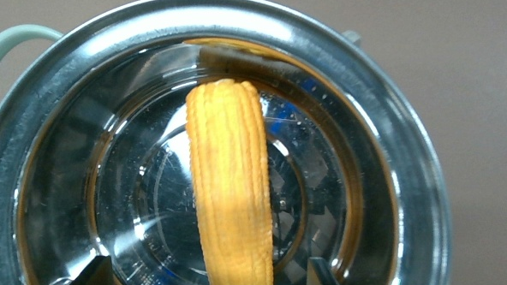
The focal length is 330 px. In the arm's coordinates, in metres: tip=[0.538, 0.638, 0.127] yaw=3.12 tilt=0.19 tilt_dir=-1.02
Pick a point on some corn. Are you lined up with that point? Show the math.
Corn: at (230, 195)
Going straight down, the gripper lands at: (220, 252)
Error right in the picture: about 0.007 m
Error up in the picture: about 0.032 m
Picture right, in the arm's axes = (cos(yaw), sin(yaw)) = (cos(3.12), sin(3.12)) = (-1.000, 0.022)
Picture up, in the arm's axes = (-sin(yaw), cos(yaw)) = (-0.022, -1.000)
Move = error right * picture right + error up * picture up = 0.007 * (-1.000, 0.022) + 0.032 * (-0.022, -1.000) = (-0.008, -0.032) m
Goal = tip + move = (0.538, 0.638) + (-0.008, -0.032) = (0.530, 0.606) m
Distance to move = sqrt((-0.008)^2 + (-0.032)^2) = 0.033 m
Lined up (within 0.02 m)? 0.033 >= 0.02, so no
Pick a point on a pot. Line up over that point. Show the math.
Pot: at (404, 195)
Going straight down, the gripper lands at: (220, 252)
Error right in the picture: about 0.093 m
Error up in the picture: about 0.033 m
Picture right, in the arm's axes = (cos(yaw), sin(yaw)) = (cos(3.12), sin(3.12)) = (-1.000, 0.022)
Picture up, in the arm's axes = (-sin(yaw), cos(yaw)) = (-0.022, -1.000)
Move = error right * picture right + error up * picture up = 0.093 * (-1.000, 0.022) + 0.033 * (-0.022, -1.000) = (-0.094, -0.031) m
Goal = tip + move = (0.538, 0.638) + (-0.094, -0.031) = (0.444, 0.607) m
Distance to move = sqrt((-0.094)^2 + (-0.031)^2) = 0.099 m
Lined up before moving (within 0.02 m)? 0.099 >= 0.02, so no
